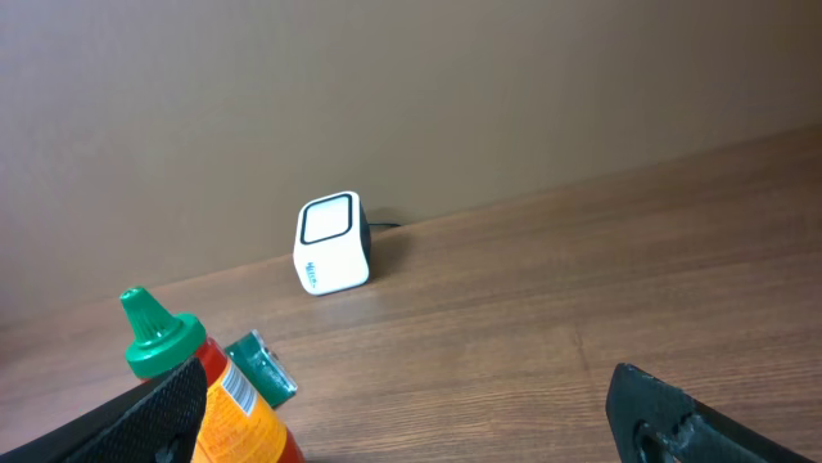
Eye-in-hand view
Operator: Suppose a depth sensor's output is colored so far things are bright and near things are dark. Which of the green lid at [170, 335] or the green packet at [254, 359] shows up darker?
Robot: the green lid
Operator: If the left and right halves of the photo were swapped, would the green lid end up in the left half?
Robot: no
Operator: If a depth image from this camera shows near things brighter, would the green lid appear brighter than the green packet at [254, 359]?
Robot: yes
Operator: Pulling the green packet at [254, 359] to centre it in the picture: is the leading edge its left or right side?
Robot: right
Operator: To keep clear of the green lid, which way should the gripper head, left or right, from the camera's view?
Robot: right
